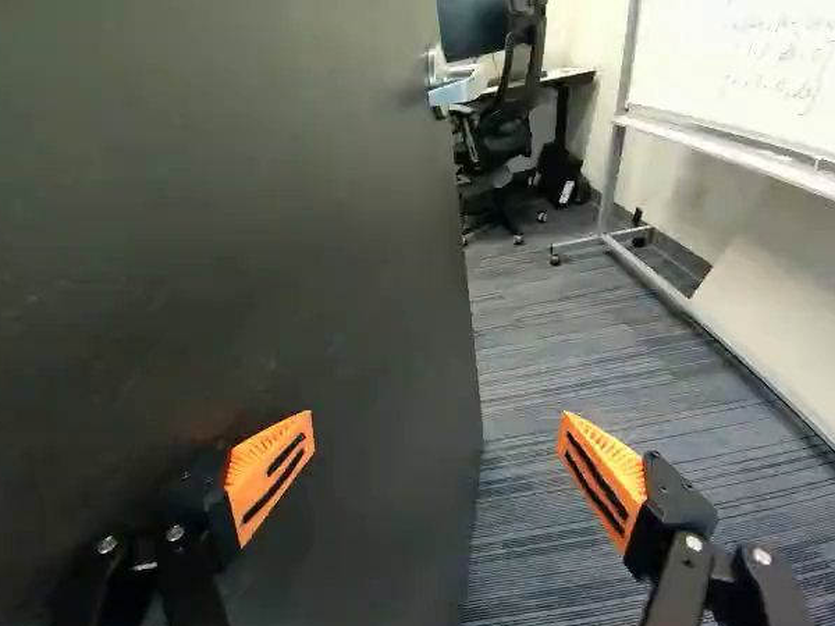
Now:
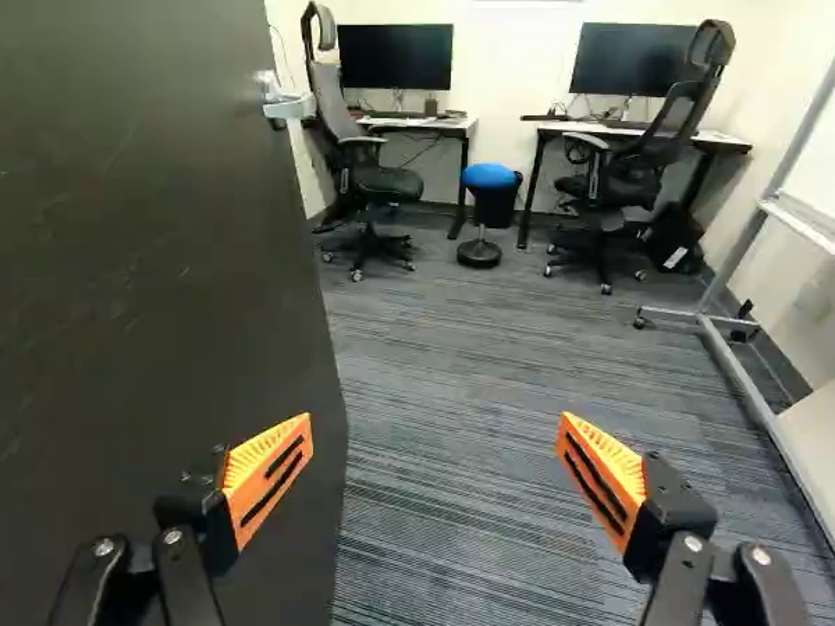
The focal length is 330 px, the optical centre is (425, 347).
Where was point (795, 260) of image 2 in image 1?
[660, 160]
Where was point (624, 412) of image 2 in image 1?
[568, 343]
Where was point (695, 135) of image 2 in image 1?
[543, 76]
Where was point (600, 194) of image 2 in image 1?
[480, 155]
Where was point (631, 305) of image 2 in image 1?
[543, 247]
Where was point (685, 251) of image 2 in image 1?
[572, 183]
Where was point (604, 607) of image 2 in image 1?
hidden
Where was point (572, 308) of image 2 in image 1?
[494, 267]
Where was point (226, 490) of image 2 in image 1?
moved
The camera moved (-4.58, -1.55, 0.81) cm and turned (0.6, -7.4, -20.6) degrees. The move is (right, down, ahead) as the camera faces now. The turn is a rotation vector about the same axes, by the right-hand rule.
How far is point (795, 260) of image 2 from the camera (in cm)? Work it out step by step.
Match in image 1: (660, 160)
Lens distortion: too large to triangulate
Depth by eye ≈ 144.2 cm
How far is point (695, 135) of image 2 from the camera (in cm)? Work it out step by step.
Match in image 1: (543, 76)
Lens distortion: small
With the camera's turn undone = (543, 76) rotated by (-0.6, 7.4, 20.6) degrees = (688, 132)
Parallax in x = 688 - 695 = -7 px, too small to triangulate
Depth by eye ≈ 197.4 cm
